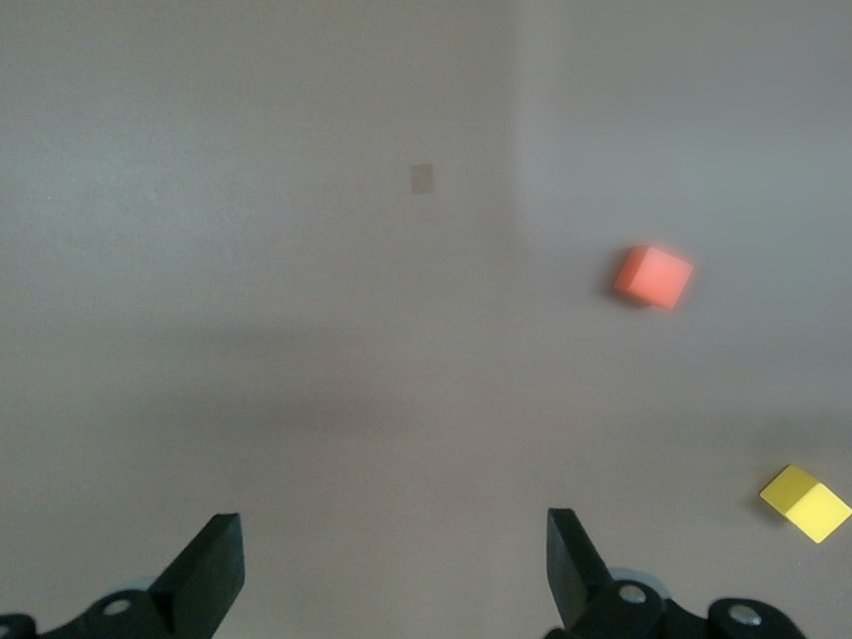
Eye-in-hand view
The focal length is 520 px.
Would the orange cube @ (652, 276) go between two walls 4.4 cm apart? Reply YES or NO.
NO
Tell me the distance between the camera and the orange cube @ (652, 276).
50.1 cm
